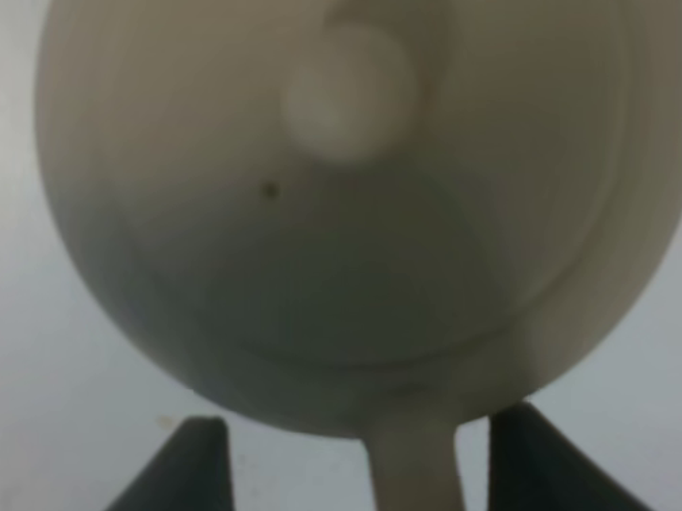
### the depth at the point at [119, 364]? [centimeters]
18.6

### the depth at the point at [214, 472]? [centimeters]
10.2

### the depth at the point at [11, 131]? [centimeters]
16.1

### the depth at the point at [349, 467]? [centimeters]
20.7

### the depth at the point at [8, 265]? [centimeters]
17.5

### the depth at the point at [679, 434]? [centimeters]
20.8

